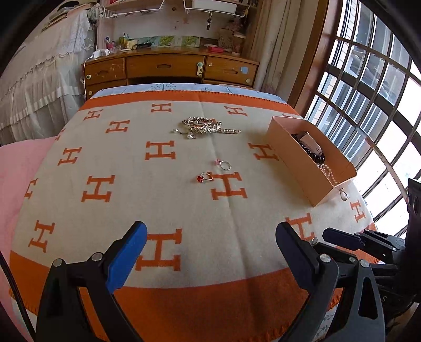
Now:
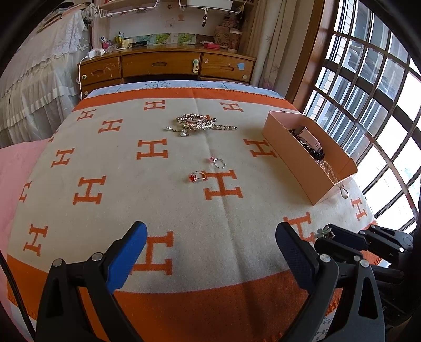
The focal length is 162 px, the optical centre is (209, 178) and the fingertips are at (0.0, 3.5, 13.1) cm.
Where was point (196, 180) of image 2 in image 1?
[203, 180]
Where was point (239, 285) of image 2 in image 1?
[244, 280]
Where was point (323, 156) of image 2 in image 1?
[324, 160]
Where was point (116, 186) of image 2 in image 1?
[125, 185]
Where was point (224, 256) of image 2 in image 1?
[229, 253]
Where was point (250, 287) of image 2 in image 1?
[254, 282]
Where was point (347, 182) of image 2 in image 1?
[346, 185]
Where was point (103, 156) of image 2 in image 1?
[111, 156]
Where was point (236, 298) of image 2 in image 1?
[240, 293]
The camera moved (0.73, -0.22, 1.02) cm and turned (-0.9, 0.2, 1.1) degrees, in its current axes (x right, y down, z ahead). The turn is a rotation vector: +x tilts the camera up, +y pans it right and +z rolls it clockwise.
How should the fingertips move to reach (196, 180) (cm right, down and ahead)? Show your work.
Match in image 1: (203, 180)
Lens distortion: small
With the camera's turn undone = (203, 180) rotated by (0.9, -0.2, -1.1) degrees = (202, 178)
Shift in x = 202 - 196 = 6 px, too small to triangulate
Depth by eye: about 20.0 cm
Right of the camera = (x - centre x) * depth / focal length = (196 - 209) * 20.0 / 162 = -1.6 cm
Down from the camera = (y - centre y) * depth / focal length = (180 - 178) * 20.0 / 162 = 0.2 cm
Offset = (right, down, depth) - fingertips = (-1.6, 0.2, 20.0) - (0.0, 3.5, 13.1) = (-1.6, -3.3, 6.9) cm
Between the fingers? no
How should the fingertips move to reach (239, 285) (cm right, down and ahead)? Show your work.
Match in image 1: (244, 280)
Lens distortion: too large to triangulate
Depth by eye: about 12.7 cm
Right of the camera: about 2.8 cm
Down from the camera: about 10.0 cm
Offset = (right, down, depth) - fingertips = (2.8, 10.0, 12.7) - (0.0, 3.5, 13.1) = (2.8, 6.5, -0.4) cm
Between the fingers? no
